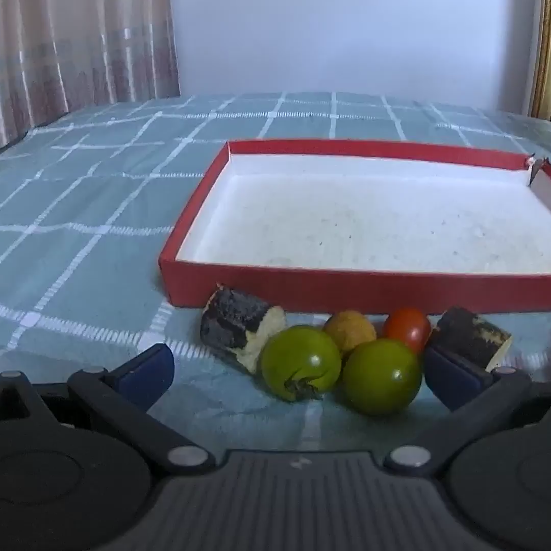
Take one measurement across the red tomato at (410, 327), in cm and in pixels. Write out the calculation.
Physical span ≈ 2.2 cm
Edge pixels: (387, 316), (428, 337)
Span in pixels = √((428 - 387)² + (337 - 316)²) = 46 px
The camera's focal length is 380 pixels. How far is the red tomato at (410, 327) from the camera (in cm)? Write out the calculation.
Distance = focal length · physical span / span in pixels = 380 · 2.2 / 46 = 18.2 cm
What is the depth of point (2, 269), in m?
0.226
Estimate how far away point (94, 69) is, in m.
0.931
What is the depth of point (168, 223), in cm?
27.6
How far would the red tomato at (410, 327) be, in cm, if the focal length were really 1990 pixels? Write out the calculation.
Distance = focal length · physical span / span in pixels = 1990 · 2.2 / 46 = 95.2 cm
